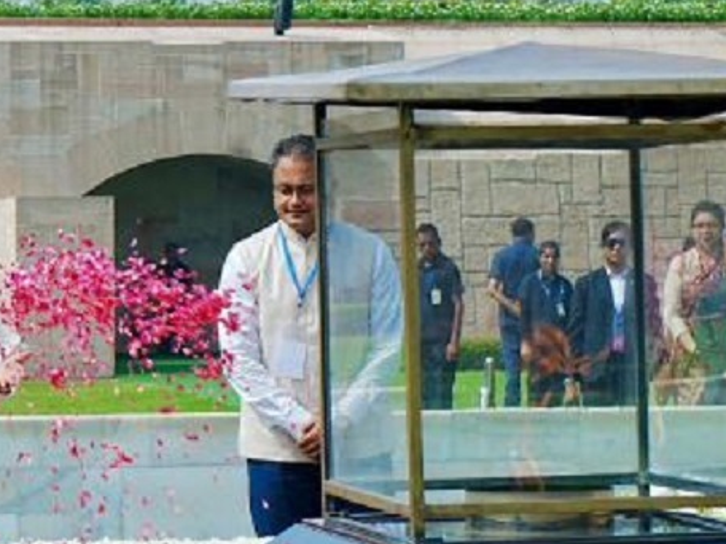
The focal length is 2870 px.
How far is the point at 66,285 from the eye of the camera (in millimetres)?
8187

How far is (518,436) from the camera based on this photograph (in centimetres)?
562

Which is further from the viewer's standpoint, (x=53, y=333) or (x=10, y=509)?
(x=53, y=333)

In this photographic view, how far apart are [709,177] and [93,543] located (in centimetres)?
289

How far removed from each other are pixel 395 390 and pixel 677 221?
2.09 feet

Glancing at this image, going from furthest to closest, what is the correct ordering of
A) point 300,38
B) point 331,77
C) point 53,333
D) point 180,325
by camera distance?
point 300,38, point 53,333, point 180,325, point 331,77

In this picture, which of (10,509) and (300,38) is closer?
(10,509)

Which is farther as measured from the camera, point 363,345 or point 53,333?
point 53,333

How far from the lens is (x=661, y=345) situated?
18.5 feet

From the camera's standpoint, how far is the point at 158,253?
33.4m

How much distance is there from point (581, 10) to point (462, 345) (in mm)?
31195

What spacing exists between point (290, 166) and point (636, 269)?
224cm

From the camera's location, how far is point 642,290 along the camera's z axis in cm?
562

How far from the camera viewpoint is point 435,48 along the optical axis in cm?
3183

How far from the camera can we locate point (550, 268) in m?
5.53

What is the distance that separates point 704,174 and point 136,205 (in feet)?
91.8

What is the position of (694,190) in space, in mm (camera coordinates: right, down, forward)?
(642, -159, 5566)

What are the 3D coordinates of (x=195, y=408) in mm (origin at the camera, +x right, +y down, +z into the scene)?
(-1032, 836, 17625)

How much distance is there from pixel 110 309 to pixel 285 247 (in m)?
0.60

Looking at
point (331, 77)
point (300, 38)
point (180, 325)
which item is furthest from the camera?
point (300, 38)

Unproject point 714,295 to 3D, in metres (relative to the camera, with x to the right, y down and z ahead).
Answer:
(0.68, 0.04, 5.57)

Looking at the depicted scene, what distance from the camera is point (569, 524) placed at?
5481 millimetres

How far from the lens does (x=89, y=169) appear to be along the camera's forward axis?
28.2 metres
